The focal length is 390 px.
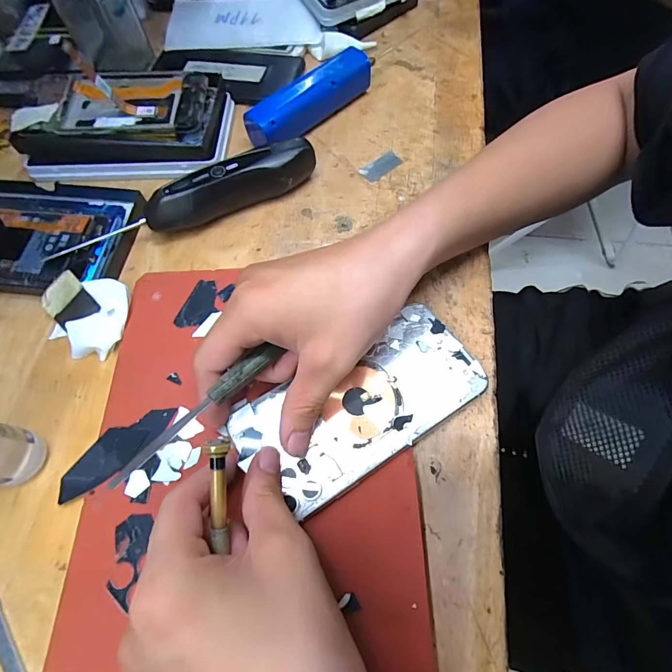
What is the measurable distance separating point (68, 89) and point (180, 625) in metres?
0.434

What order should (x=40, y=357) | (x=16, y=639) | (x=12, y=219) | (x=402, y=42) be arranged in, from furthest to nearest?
(x=402, y=42) > (x=12, y=219) > (x=40, y=357) > (x=16, y=639)

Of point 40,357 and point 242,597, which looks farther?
point 40,357

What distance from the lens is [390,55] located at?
0.415m

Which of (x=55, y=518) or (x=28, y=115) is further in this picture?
(x=28, y=115)

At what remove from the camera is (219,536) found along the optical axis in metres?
0.182

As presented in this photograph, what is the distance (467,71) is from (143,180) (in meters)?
0.341

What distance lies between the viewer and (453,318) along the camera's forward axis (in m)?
0.278

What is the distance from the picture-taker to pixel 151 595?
14.0cm

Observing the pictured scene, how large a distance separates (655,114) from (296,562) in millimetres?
335

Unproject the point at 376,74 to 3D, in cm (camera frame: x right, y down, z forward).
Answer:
(4.3, -27.2, 40.1)

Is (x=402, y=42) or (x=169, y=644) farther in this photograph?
(x=402, y=42)

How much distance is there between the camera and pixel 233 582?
0.149m

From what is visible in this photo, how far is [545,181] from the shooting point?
26.0cm

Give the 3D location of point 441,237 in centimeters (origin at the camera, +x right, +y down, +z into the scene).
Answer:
(6.0, -5.5, 21.7)

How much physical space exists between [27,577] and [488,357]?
0.314m

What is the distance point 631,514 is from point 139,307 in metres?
0.383

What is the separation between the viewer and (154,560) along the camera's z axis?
0.150 metres

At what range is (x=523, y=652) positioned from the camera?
36.0 cm

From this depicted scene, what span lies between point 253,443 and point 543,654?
35.1 centimetres

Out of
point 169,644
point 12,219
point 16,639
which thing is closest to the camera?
point 169,644

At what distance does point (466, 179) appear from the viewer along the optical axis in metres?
0.244

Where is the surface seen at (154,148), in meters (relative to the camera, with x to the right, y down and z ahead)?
(-0.159, -0.164, 0.339)
